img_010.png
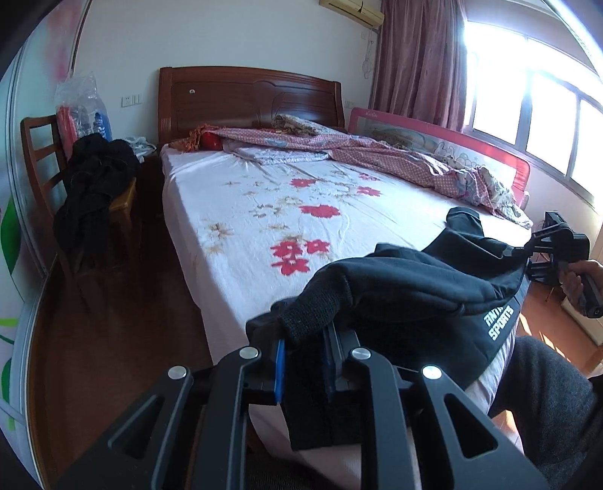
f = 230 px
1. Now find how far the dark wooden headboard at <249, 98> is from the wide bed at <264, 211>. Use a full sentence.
As the crow flies, the wide bed at <264, 211> to the dark wooden headboard at <249, 98> is 63.0 in.
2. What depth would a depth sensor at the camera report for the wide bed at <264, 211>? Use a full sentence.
The z-distance from the camera to the wide bed at <264, 211> is 21.0 in.
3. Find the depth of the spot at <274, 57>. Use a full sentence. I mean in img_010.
Measured from the camera, the spot at <274, 57> is 60.8 in away.
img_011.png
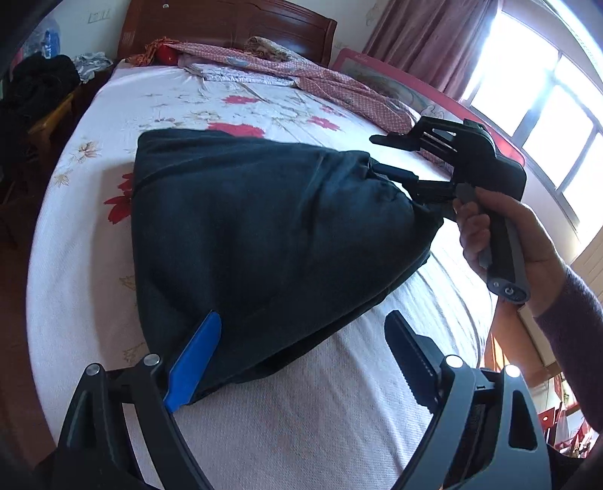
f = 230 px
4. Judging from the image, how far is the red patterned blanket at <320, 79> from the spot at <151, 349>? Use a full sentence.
distance from the red patterned blanket at <320, 79> to the spot at <151, 349> is roughly 47.1 in
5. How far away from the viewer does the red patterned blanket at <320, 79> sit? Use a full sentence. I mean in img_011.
The z-distance from the camera to the red patterned blanket at <320, 79> is 36.0 in.
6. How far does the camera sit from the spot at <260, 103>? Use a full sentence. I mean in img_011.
Measured from the camera, the spot at <260, 103> is 21.0 in away.
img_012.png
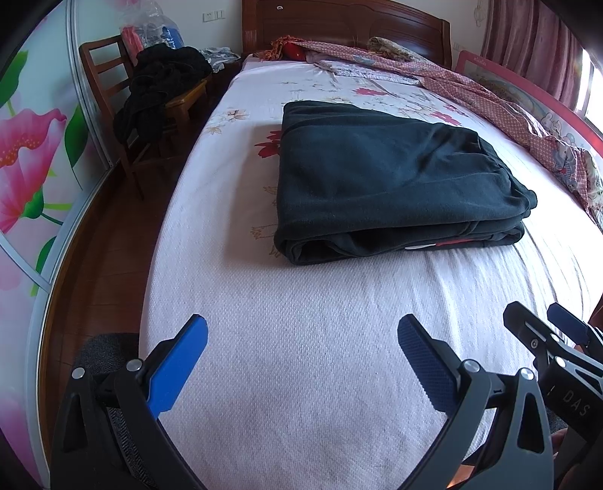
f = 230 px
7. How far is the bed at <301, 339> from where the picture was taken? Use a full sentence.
Looking through the camera, the bed at <301, 339> is about 5.5 in away.
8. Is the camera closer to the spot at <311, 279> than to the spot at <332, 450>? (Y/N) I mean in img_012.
N
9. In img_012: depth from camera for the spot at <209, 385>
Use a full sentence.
The spot at <209, 385> appears at a camera distance of 4.6 in.
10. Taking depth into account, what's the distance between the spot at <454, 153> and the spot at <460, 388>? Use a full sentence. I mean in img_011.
The 3D distance between the spot at <454, 153> and the spot at <460, 388> comes to 8.9 in.
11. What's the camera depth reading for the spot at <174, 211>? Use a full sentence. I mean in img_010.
The camera is separated from the spot at <174, 211> by 22.8 in.
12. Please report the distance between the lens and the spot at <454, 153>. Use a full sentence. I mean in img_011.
Measured from the camera, the spot at <454, 153> is 7.5 in away.
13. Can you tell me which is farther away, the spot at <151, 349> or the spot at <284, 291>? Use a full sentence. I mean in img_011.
Of the spot at <151, 349> and the spot at <284, 291>, the more distant from the viewpoint is the spot at <284, 291>.
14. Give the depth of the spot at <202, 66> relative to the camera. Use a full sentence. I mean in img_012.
The range from the camera to the spot at <202, 66> is 28.4 in.
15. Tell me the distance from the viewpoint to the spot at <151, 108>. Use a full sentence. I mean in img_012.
As far as I can tell, the spot at <151, 108> is 22.8 in from the camera.
